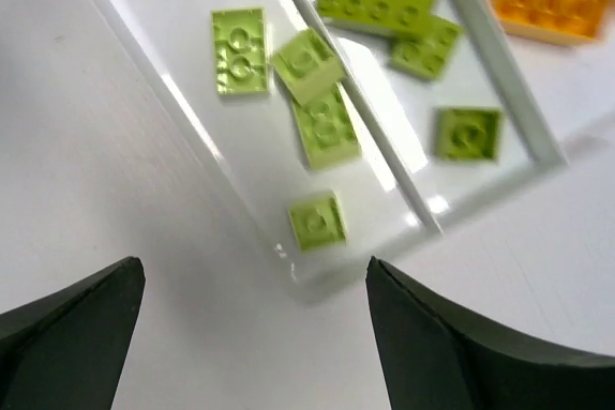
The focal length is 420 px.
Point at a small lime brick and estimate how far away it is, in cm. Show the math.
Pixel: (316, 217)
Edges: (292, 229), (340, 216)
Size in pixels = √((340 - 292)² + (229 - 216)²) = 50 px
Real size ≈ 3.2 cm
Depth = focal length · real size / size in pixels = 420 · 3.2 / 50 = 26.9 cm
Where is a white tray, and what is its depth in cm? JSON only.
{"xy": [396, 196], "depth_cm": 28.6}
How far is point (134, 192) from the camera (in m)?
0.30
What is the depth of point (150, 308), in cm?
31.8
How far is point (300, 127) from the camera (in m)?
0.26
